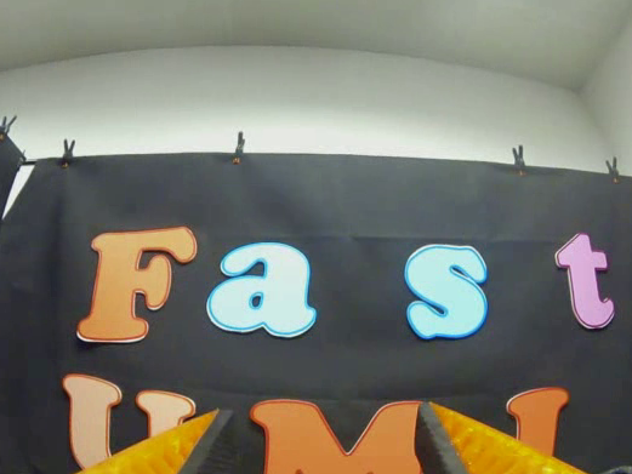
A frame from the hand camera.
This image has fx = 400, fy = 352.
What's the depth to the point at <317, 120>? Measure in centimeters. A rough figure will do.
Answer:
The camera's distance to the point at <317, 120> comes out to 77 centimetres.
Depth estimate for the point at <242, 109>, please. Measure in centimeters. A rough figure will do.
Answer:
The camera's distance to the point at <242, 109> comes out to 80 centimetres.
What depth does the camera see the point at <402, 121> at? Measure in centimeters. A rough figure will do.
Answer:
The photo places the point at <402, 121> at a depth of 75 centimetres.
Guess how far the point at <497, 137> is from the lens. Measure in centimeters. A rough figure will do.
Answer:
The camera is separated from the point at <497, 137> by 71 centimetres.
